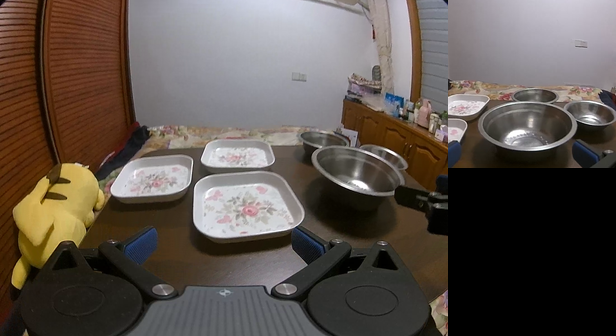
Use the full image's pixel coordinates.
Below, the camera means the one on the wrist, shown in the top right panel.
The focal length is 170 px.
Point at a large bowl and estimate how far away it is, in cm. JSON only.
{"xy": [527, 126], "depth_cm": 34.9}
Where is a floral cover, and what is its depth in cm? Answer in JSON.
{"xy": [493, 87], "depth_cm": 151.3}
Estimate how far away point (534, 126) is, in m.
0.346
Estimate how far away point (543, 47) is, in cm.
202.1
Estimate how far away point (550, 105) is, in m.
0.338
